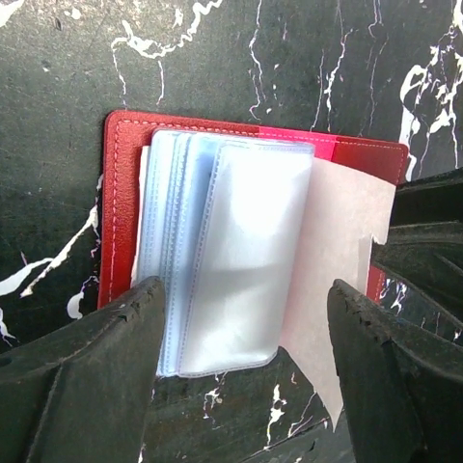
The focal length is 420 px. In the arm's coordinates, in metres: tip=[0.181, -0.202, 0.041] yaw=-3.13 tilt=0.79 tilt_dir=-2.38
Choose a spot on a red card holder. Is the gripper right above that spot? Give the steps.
Red card holder: pixel (373, 156)
Spot straight below the gripper: (232, 277)
Error right in the picture ≈ 0.093 m
Error up in the picture ≈ 0.033 m
Picture right, in the arm's axes = (cos(yaw), sin(yaw)) = (cos(-3.13), sin(-3.13)) = (-1.000, -0.012)
Picture up, in the arm's axes = (-sin(yaw), cos(yaw)) = (0.012, -1.000)
Move = error right * picture right + error up * picture up = 0.093 * (-1.000, -0.012) + 0.033 * (0.012, -1.000) = (-0.093, -0.034) m
Goal = tip + move = (0.181, -0.202) + (-0.093, -0.034) = (0.088, -0.236) m
Length of the move = sqrt((-0.093)^2 + (-0.034)^2) = 0.099 m
Lined up (within 0.02 m)? 0.099 >= 0.02, so no
